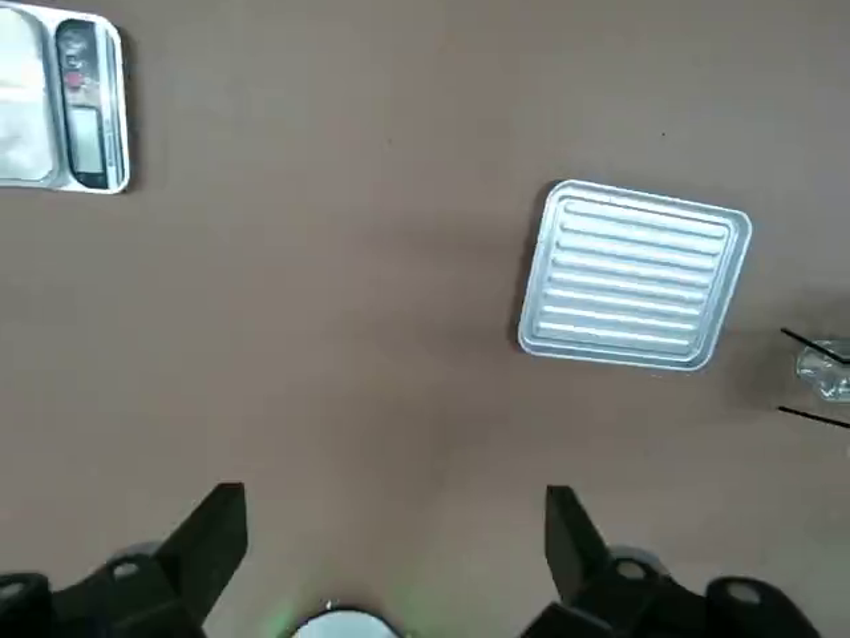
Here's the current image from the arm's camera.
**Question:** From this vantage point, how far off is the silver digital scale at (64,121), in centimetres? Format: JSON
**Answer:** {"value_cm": 46.1}

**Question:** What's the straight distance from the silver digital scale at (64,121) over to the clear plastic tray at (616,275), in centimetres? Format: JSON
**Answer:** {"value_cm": 57.9}

